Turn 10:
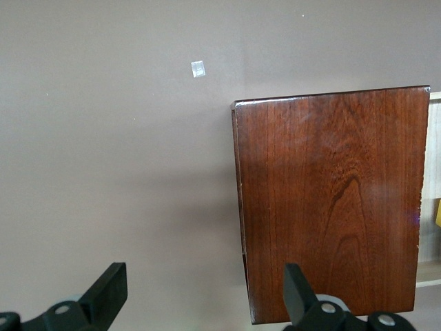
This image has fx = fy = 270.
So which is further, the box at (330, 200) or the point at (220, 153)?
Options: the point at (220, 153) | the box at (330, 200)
the point at (220, 153)

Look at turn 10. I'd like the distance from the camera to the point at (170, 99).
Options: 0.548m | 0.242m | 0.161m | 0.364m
0.548m

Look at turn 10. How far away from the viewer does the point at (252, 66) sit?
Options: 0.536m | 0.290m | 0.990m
0.536m

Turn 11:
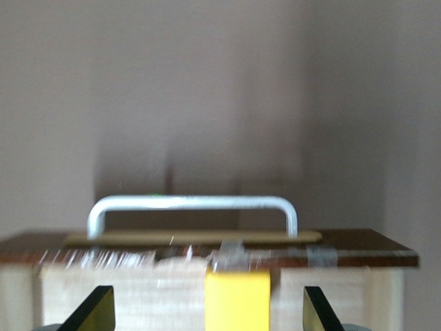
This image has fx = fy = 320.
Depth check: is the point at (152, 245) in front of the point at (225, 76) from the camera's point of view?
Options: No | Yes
Yes

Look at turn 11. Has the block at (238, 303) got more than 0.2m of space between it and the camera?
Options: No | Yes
Yes

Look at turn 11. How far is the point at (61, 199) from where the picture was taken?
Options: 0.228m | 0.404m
0.404m

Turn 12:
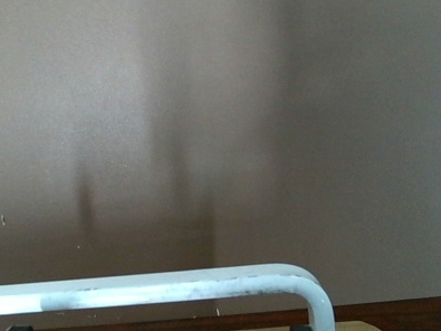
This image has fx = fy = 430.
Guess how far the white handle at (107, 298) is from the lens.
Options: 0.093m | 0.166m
0.166m

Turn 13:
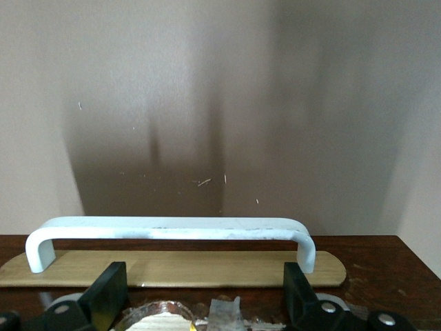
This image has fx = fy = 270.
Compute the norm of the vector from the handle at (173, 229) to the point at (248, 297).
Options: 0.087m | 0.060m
0.060m

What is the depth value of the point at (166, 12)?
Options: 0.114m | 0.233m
0.233m

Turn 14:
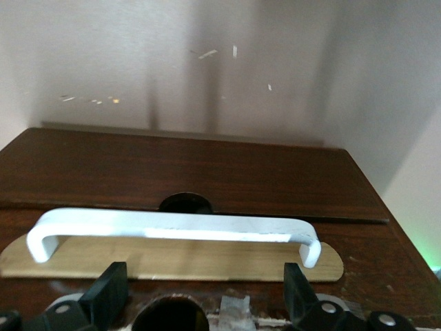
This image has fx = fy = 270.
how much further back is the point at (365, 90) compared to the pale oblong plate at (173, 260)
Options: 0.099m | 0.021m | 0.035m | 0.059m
0.099m

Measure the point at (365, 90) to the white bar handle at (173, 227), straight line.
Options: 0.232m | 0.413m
0.232m

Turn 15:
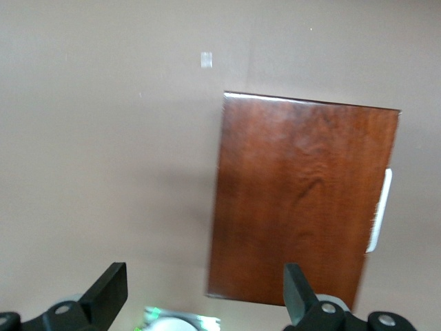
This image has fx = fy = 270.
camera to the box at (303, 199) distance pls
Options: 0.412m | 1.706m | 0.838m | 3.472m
0.412m

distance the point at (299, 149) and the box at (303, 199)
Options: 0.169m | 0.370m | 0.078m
0.078m

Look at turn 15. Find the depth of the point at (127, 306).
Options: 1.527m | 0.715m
0.715m

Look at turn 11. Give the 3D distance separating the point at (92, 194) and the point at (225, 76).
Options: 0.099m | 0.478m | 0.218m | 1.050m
0.218m

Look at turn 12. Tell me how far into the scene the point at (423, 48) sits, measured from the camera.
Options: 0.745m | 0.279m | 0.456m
0.279m

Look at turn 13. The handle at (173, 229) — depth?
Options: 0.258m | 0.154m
0.154m

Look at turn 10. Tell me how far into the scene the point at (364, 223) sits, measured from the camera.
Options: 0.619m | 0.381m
0.381m

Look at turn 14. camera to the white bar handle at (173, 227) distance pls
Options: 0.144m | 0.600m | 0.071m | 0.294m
0.144m

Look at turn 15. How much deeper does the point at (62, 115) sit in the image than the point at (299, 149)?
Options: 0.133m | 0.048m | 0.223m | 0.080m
0.223m

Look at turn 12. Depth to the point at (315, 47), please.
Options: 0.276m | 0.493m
0.276m

